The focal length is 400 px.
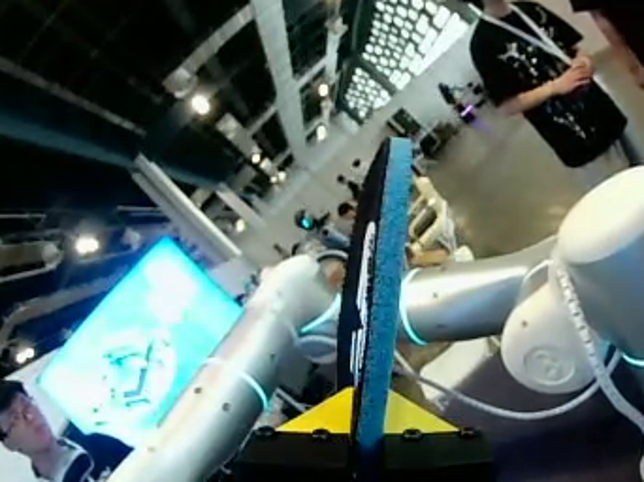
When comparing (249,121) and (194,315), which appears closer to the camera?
(194,315)

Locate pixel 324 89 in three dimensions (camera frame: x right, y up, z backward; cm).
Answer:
(0.7, 303.2, -755.4)

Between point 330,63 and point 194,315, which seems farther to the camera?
point 330,63

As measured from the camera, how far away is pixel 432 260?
102.75 inches

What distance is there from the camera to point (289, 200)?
7288mm

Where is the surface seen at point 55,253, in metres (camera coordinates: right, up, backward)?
(-4.368, -0.184, -5.410)

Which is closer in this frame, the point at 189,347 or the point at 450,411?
the point at 450,411

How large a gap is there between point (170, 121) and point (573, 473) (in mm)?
6822

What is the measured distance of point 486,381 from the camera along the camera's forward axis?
869 millimetres

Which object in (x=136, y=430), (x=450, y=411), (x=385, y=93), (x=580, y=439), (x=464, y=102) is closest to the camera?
(x=580, y=439)

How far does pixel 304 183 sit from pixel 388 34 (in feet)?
11.041

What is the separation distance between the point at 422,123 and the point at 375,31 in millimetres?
2097

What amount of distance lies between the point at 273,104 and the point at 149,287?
20.951ft

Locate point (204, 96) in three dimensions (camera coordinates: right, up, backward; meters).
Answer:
(-2.030, 2.407, -6.197)

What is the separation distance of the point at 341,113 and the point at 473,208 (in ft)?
13.216

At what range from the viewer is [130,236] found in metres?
6.695

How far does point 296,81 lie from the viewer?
24.251 feet

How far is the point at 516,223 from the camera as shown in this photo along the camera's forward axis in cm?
323.5

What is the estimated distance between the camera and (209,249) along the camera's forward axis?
247.95 inches

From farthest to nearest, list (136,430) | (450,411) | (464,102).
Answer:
(464,102) > (136,430) > (450,411)

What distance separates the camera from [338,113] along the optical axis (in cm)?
761.3

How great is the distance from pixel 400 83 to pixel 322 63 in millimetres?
1600

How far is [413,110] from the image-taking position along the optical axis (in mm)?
7177
